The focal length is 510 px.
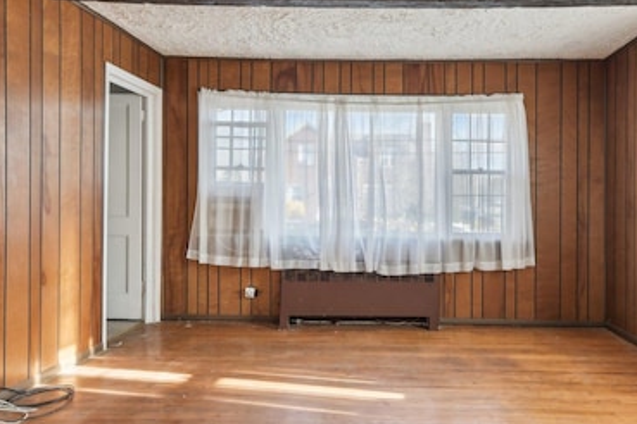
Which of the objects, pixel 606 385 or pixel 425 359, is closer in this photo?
pixel 606 385

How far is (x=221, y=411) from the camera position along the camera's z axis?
2.85m

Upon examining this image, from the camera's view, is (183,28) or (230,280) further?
(230,280)

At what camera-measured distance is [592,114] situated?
14.4ft

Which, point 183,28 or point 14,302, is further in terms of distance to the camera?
point 183,28

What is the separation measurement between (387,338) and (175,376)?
1.69 m

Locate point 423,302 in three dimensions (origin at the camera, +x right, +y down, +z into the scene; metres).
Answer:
(0.96, 0.82, 4.51)

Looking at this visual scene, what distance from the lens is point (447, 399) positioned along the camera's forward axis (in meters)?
2.85

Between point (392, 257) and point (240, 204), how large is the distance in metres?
1.46

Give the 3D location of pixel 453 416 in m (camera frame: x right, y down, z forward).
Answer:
(0.72, 1.08, 2.61)

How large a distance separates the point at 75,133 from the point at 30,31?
0.69 meters

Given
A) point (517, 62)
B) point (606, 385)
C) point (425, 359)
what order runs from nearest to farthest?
point (606, 385) → point (425, 359) → point (517, 62)

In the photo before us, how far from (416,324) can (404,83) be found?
222 cm

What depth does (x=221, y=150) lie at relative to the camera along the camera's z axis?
4814 mm

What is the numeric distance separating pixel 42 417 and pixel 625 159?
441 cm

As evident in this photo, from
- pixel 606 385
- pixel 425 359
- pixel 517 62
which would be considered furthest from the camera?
pixel 517 62

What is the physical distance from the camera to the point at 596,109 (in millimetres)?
4396

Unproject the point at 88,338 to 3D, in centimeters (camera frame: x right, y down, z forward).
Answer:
(-163, 92, 397)

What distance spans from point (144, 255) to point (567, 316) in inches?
155

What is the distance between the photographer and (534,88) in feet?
14.7

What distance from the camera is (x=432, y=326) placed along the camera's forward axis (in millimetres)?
4456

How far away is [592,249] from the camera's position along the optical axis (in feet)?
14.5

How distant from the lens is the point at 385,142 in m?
4.58
